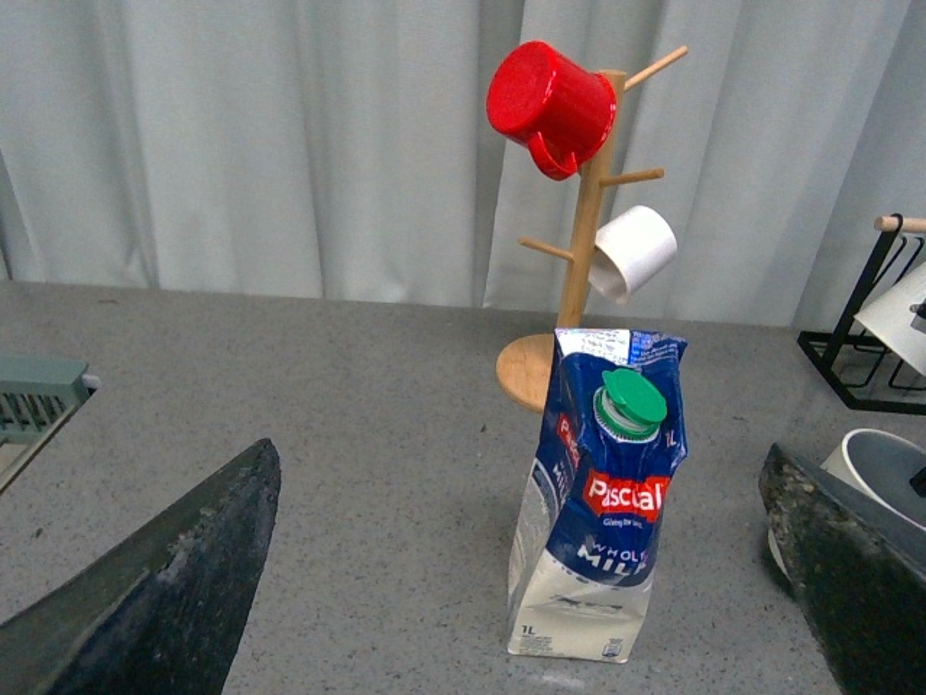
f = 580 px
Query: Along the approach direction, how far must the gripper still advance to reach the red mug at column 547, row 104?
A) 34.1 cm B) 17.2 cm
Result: A)
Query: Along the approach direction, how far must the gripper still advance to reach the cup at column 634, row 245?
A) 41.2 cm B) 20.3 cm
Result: A)
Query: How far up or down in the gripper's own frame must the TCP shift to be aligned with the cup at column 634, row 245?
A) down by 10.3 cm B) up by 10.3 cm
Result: A)
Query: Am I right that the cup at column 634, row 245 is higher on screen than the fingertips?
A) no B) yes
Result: B)
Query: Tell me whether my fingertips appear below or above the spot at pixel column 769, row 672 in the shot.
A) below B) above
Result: B)
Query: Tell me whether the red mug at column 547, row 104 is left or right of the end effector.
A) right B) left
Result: A)
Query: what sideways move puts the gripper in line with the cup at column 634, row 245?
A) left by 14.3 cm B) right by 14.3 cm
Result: B)
